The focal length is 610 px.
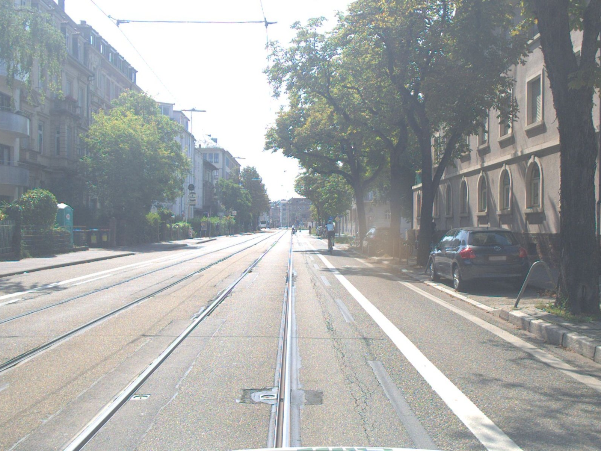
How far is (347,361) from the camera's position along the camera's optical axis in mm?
6856

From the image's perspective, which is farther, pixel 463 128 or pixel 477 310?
pixel 463 128

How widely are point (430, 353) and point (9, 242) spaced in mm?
21883

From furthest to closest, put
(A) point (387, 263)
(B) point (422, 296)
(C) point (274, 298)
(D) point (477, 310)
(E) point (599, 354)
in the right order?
(A) point (387, 263) > (B) point (422, 296) > (C) point (274, 298) > (D) point (477, 310) > (E) point (599, 354)

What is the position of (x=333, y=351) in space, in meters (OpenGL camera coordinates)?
(0.40, -1.45, -7.35)

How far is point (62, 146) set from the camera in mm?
43377

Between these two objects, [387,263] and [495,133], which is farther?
[495,133]

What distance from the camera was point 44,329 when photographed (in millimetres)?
8981

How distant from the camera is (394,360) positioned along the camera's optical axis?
23.1 ft

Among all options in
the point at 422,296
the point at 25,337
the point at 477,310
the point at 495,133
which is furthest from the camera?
the point at 495,133

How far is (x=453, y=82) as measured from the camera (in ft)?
62.9

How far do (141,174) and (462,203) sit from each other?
22244 mm

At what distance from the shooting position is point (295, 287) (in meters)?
15.5

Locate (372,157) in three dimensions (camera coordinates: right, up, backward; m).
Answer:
(4.70, 4.27, -39.68)

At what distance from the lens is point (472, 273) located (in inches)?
569

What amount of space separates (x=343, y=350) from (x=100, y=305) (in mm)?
6012

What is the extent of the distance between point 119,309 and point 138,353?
412cm

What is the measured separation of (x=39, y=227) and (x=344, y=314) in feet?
71.4

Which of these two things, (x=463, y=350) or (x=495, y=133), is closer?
(x=463, y=350)

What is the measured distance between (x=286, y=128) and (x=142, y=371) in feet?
113

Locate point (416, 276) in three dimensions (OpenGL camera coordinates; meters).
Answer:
(3.66, -1.52, -19.09)

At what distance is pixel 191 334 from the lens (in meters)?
8.57

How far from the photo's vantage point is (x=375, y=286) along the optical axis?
51.4 ft
